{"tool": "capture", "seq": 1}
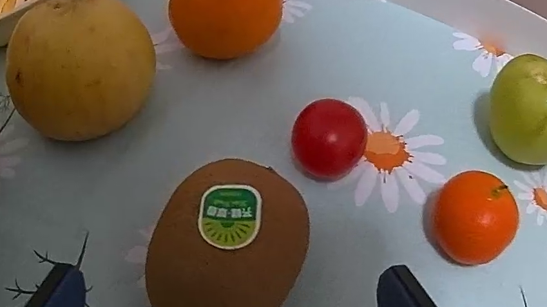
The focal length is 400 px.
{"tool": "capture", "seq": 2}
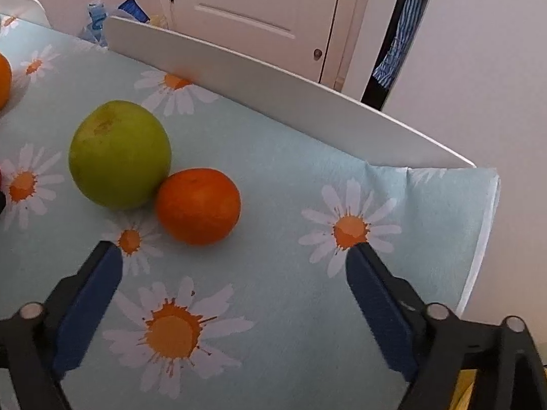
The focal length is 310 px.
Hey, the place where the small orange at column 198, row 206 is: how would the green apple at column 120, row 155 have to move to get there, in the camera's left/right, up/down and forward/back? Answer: right 3.4 centimeters / down 2.1 centimeters / forward 0.2 centimeters
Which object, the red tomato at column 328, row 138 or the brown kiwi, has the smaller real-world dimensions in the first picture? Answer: the red tomato
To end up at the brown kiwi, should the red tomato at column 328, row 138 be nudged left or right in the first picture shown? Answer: left
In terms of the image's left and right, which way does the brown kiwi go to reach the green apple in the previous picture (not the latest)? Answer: right
